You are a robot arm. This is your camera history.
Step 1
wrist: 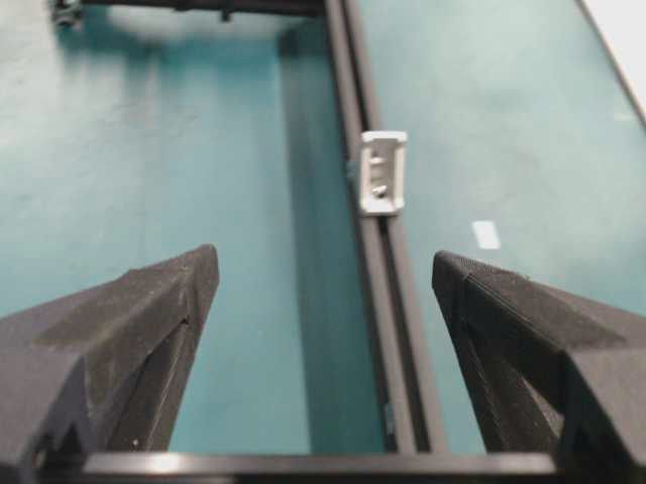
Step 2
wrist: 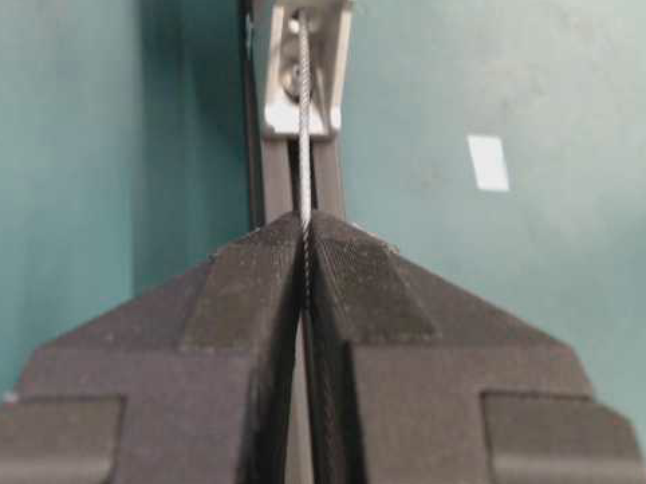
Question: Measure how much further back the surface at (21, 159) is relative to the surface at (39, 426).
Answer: 16.0 centimetres

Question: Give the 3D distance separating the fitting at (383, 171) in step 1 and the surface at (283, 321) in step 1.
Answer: 8.5 centimetres

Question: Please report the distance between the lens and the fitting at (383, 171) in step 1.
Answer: 30.8 centimetres

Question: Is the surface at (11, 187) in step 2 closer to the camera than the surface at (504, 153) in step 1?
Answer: yes

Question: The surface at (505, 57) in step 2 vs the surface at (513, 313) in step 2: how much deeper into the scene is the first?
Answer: 14.7 centimetres

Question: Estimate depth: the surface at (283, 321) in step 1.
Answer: 30.0 centimetres

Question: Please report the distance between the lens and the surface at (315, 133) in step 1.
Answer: 37.5 centimetres

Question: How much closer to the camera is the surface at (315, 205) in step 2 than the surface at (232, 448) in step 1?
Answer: 6.2 centimetres

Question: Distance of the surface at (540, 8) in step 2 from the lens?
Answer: 29.1 centimetres

